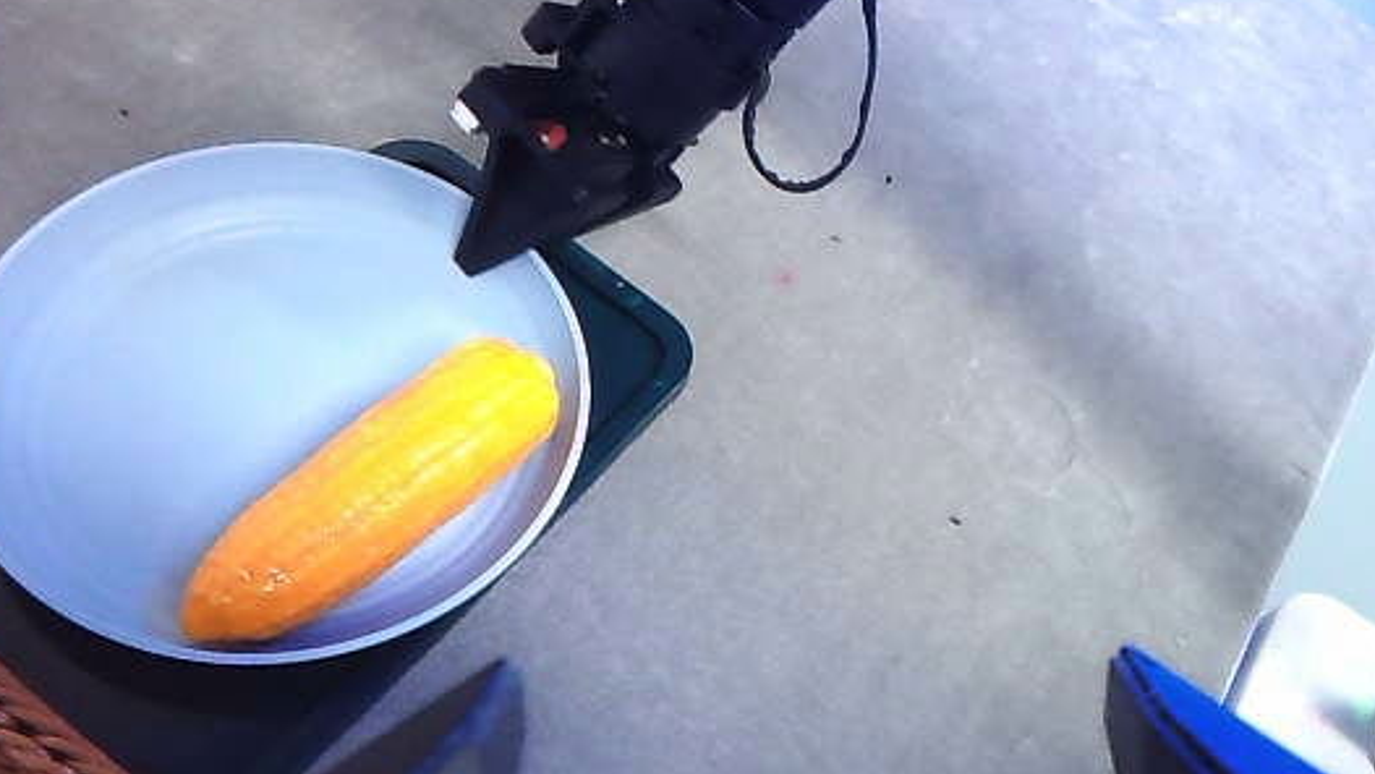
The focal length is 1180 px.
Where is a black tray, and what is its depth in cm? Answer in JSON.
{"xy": [631, 333], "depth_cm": 49.8}
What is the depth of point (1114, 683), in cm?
11.9
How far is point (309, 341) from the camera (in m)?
0.451
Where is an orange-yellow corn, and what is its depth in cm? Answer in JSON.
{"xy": [385, 487], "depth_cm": 39.1}
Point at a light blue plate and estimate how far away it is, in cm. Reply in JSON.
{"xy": [147, 294], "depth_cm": 44.5}
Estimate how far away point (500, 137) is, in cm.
41.6
